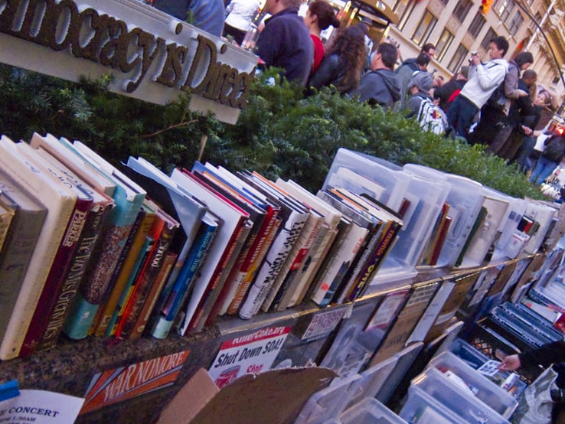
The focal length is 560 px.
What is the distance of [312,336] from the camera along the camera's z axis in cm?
251

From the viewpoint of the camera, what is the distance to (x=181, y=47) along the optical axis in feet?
6.89

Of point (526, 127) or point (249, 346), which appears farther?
point (526, 127)

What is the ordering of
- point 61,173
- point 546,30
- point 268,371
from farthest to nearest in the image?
point 546,30 → point 268,371 → point 61,173

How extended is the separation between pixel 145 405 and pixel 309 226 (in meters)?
0.82

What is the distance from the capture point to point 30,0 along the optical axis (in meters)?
1.64

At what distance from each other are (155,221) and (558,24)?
58939 millimetres

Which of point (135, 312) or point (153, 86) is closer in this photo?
point (135, 312)

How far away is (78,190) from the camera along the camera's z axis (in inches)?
51.3

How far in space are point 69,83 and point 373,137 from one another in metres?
2.22

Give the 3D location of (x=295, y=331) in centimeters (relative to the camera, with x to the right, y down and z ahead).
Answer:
(6, 50, 236)

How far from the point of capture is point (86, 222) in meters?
1.31

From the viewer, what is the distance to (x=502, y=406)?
4.35 metres

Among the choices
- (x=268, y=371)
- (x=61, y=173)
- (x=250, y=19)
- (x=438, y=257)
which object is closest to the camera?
(x=61, y=173)

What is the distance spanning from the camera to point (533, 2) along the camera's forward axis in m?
44.3

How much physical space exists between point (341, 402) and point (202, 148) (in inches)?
68.4

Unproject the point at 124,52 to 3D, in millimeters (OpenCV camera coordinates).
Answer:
(-532, -538, 1921)

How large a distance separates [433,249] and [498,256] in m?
2.09

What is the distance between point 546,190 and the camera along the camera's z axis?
9.23 m

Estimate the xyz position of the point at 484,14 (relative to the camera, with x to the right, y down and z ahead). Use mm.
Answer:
(12805, -12544, 35482)

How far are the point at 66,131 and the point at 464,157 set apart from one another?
3597 millimetres

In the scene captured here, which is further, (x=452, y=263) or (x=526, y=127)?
(x=526, y=127)

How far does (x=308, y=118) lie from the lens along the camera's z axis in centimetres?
317
